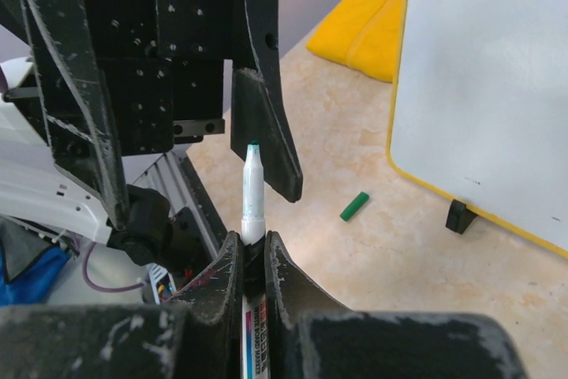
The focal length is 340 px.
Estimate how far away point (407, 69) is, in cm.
33.5
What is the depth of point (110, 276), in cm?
63.5
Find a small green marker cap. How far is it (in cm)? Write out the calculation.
Pixel: (361, 199)
Endpoints: (342, 219), (366, 193)
Span in the image = sqrt((366 - 342)^2 + (219 - 193)^2) = 35 px
Physical span: about 4.3 cm
Distance from the camera = focal length * physical span / span in the image = 340 * 4.3 / 35 = 41.8 cm
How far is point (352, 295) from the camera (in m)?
0.37
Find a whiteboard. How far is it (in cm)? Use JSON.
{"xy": [496, 133], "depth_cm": 28.1}
